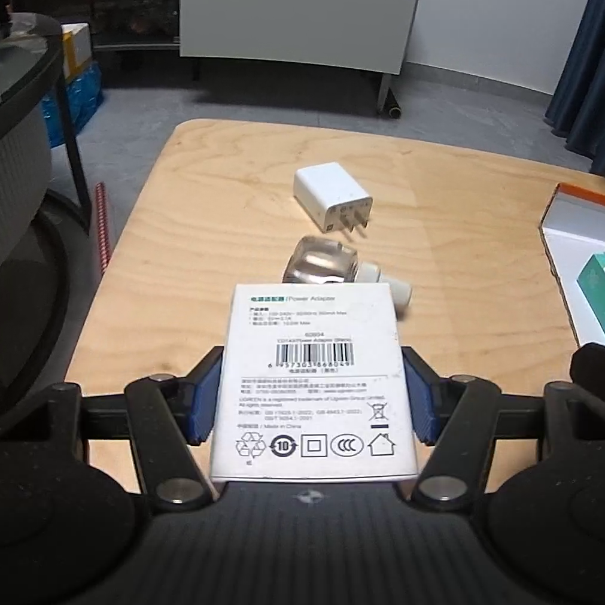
The true width of the white plug adapter at (330, 196) is 57 mm.
